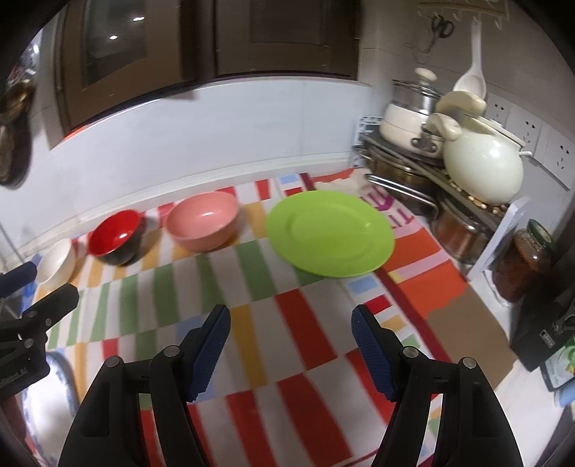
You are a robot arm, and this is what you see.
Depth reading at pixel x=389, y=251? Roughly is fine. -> 0.33 metres
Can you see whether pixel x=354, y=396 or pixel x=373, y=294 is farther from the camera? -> Pixel x=373, y=294
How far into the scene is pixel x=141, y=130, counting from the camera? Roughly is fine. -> 0.31 metres
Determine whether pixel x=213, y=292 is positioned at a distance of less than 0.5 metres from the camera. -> Yep
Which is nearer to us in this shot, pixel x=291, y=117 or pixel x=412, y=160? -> Pixel x=412, y=160
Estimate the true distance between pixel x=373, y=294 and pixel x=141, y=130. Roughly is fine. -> 0.50 metres
